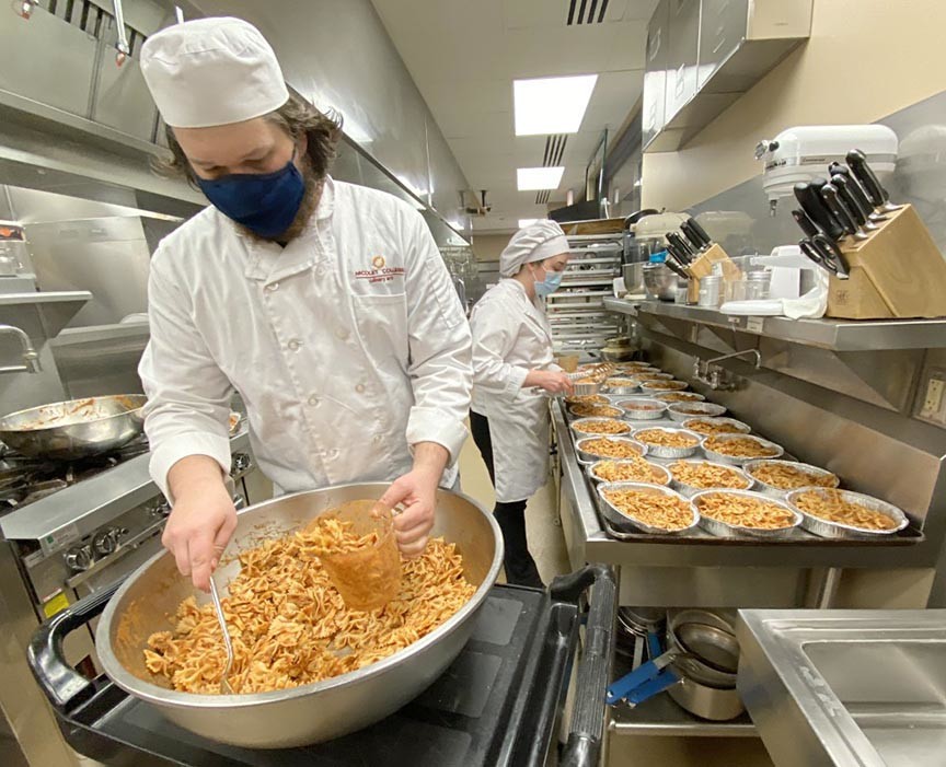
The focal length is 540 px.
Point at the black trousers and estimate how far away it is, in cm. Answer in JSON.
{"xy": [507, 515], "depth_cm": 200.9}
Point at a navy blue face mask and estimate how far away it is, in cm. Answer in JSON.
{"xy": [258, 198], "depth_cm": 78.3}
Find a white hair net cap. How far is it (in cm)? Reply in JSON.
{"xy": [212, 73], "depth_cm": 71.5}
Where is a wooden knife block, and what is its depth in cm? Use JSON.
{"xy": [707, 269], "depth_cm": 156.5}
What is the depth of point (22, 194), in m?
1.512
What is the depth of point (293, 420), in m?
0.930
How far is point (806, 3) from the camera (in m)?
1.350
